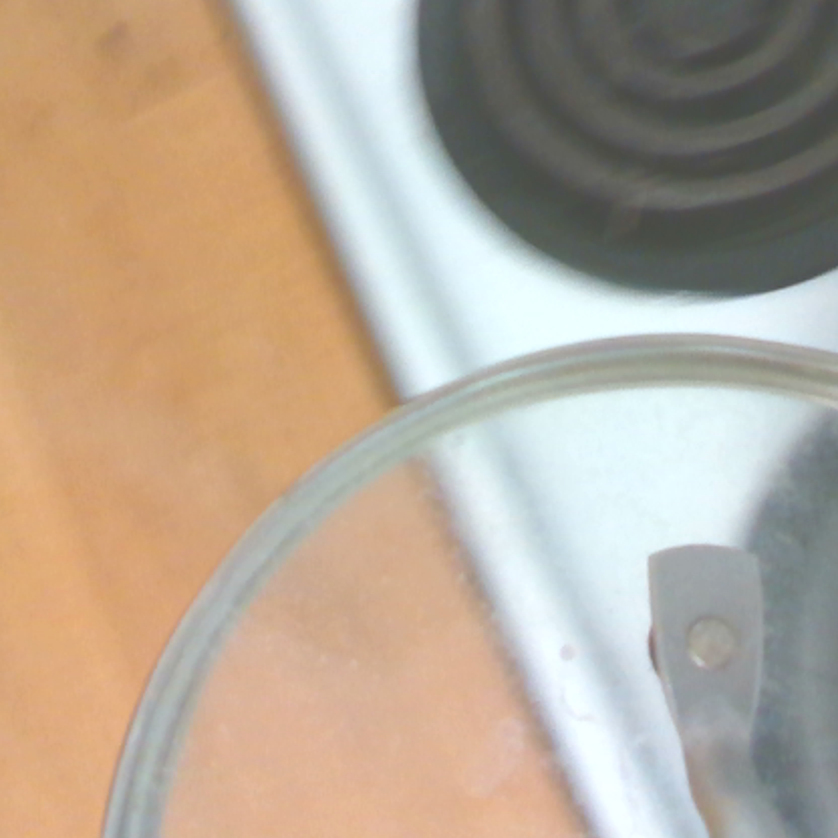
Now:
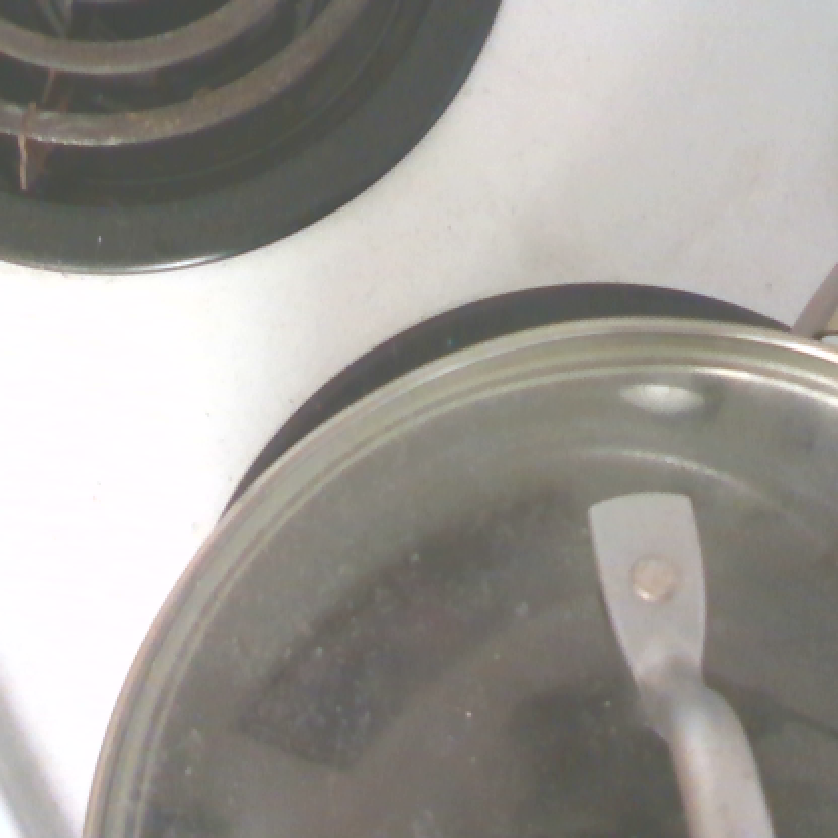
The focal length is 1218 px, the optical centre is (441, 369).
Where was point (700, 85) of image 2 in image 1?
out of view
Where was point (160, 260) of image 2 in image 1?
[710, 297]
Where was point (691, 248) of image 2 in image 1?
out of view
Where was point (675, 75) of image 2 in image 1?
out of view
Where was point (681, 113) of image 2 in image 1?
out of view
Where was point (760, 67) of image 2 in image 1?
out of view
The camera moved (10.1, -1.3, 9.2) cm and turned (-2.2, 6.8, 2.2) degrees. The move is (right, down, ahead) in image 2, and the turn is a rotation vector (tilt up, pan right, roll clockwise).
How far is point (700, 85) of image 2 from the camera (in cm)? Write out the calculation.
Match in image 1: out of view, so can't triangulate
Estimated depth ≈ 29.6 cm
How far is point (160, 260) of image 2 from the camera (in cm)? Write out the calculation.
Match in image 1: (710, 297)
Lens distortion: small
Corrected for the turn = (710, 297) rotated by (2.2, -6.8, -2.2) degrees = (558, 244)
Disparity in x = 558 - 160 = 398 px
Pixels from centre = 558 - 441 = 117 px
Depth = (focal length * move right - pixels from centre * move ahead) / disparity = (1218 * 10.1 - 117 * 9.2) / 398 = (12301.8 - 1076.4) / 398 = 11225.4 / 398 = 28.2 cm
